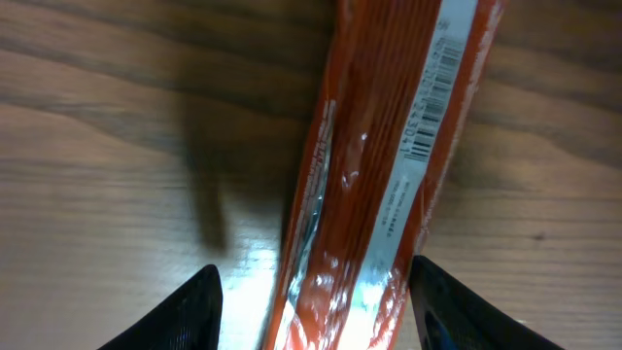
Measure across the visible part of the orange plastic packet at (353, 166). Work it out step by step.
True size ~ 4.0 cm
Edge pixels: (303, 155), (439, 187)
Apparent size = sqrt((439 - 303)**2 + (187 - 155)**2) = 140 px
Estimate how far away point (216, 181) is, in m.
0.101
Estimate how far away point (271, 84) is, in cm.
9.5
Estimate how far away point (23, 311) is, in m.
0.106
